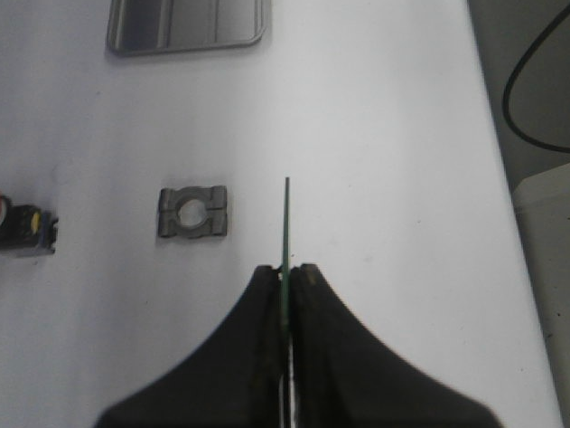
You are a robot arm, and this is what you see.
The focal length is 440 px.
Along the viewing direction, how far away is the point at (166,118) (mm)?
Its depth is about 381 millimeters.
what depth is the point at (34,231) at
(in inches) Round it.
The depth is 13 inches.
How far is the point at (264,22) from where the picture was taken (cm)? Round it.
I'd estimate 40 centimeters.
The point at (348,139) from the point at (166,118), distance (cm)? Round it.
Close to 16 centimeters.
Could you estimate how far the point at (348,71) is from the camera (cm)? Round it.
The depth is 38 centimeters.
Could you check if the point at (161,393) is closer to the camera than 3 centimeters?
No
